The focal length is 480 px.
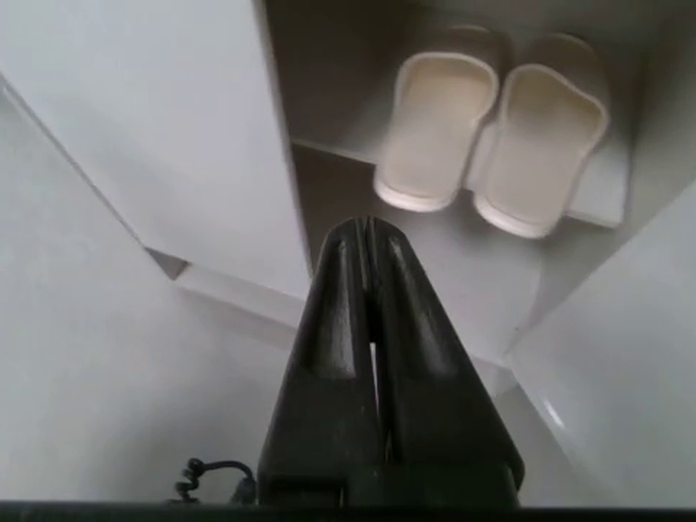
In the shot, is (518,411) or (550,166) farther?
(518,411)

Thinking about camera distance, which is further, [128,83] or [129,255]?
[129,255]

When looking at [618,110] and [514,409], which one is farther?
[514,409]

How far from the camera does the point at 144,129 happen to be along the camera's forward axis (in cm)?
41.7

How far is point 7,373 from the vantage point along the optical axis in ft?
2.693

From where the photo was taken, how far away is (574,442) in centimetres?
51.9

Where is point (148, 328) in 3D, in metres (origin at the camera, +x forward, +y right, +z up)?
(0.834, -0.354, -0.120)

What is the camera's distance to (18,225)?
3.043 feet

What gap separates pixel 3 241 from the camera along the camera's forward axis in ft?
3.005

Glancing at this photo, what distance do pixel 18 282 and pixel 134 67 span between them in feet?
2.406

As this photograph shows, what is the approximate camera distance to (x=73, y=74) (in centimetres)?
37.6

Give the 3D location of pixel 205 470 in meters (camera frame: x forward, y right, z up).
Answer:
(0.749, -0.227, -0.333)

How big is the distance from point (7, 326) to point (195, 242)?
0.509m

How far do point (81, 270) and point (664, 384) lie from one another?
90.7 cm

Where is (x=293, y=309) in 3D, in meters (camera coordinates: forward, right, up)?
(0.810, -0.093, -0.082)

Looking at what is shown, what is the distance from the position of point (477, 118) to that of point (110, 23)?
1.067ft

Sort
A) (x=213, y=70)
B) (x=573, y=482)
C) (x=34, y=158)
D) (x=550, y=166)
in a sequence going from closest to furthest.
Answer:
(x=213, y=70) → (x=550, y=166) → (x=573, y=482) → (x=34, y=158)

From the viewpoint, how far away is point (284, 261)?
1.878ft

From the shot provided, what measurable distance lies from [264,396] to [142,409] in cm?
20.7

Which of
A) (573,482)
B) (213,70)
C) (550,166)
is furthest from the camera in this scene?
(573,482)

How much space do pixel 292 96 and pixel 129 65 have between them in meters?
0.181

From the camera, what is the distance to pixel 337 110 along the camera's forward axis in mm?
484

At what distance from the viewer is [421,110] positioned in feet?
1.547
